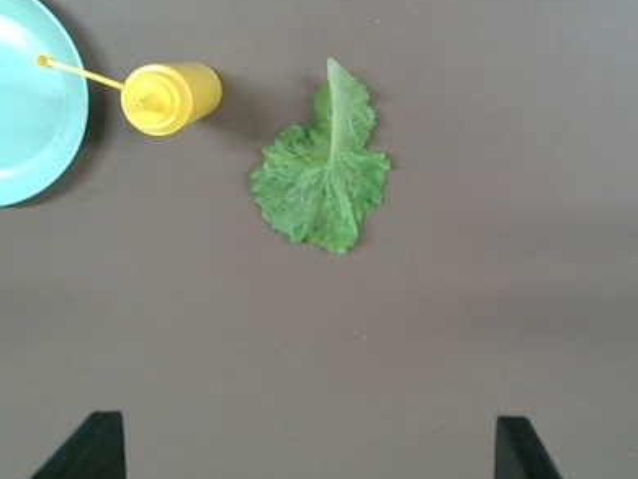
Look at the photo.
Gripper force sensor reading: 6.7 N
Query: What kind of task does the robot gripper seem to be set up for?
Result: Picking up tabletop items
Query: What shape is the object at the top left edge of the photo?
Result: It is round, though only part of it is in view.
Query: What's the distance to the point at (615,48) from the camera position? Use a full sentence.
Result: From where the picture was taken, the point at (615,48) is about 54.4 centimeters away.
Query: Find the depth of the lettuce near (321,167). Use a full sentence.
Result: In camera coordinates, the lettuce near (321,167) has a depth of 56.2 centimeters.
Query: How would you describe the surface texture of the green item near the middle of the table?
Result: Wrinkled and veined
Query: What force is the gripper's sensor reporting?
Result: 6.7 N
